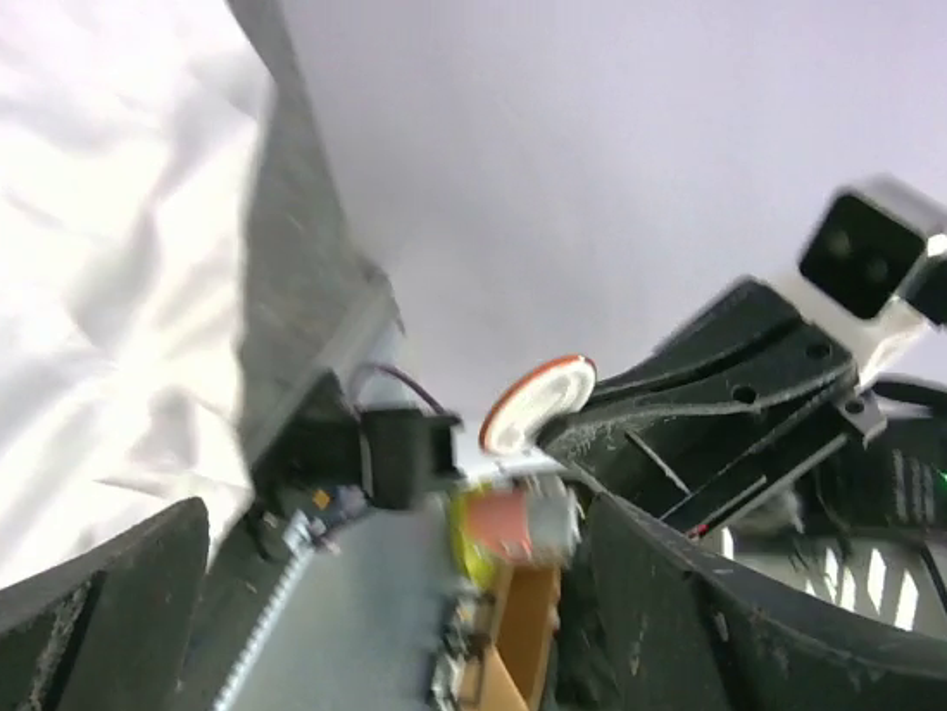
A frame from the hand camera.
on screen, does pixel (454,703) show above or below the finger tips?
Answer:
Below
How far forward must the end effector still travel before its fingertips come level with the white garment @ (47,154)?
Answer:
Roughly 10.9 inches
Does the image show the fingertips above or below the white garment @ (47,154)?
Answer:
Below
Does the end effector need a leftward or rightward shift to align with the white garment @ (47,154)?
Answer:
Left
